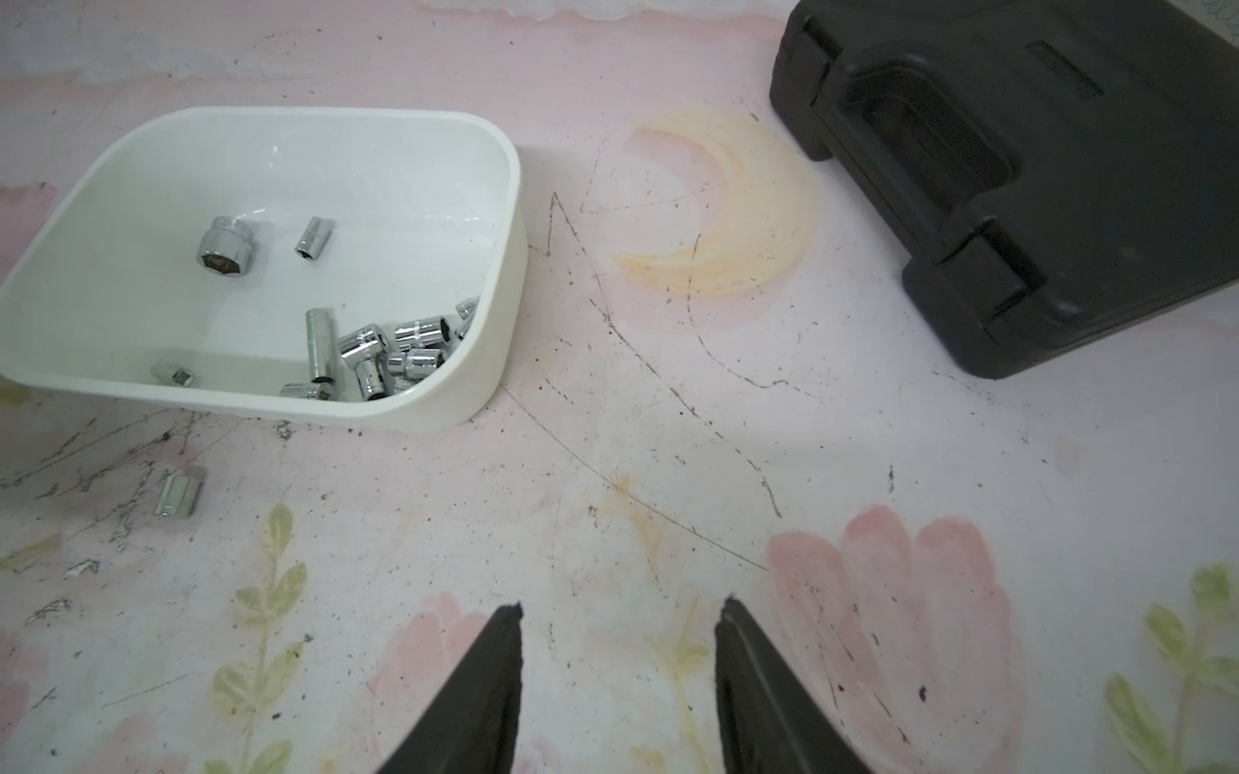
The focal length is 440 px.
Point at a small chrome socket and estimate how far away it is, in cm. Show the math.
Position in the image: (226, 248)
Edge pixels: (218, 273), (234, 218)
Apparent size = √((234 − 218)² + (273 − 218)²) = 57 px
Actual size ≈ 3.6 cm
Depth = focal length × actual size ÷ apparent size = 440 × 3.6 ÷ 57 = 27.8 cm
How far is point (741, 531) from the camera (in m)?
0.211
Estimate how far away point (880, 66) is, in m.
0.242
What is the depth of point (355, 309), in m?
0.272
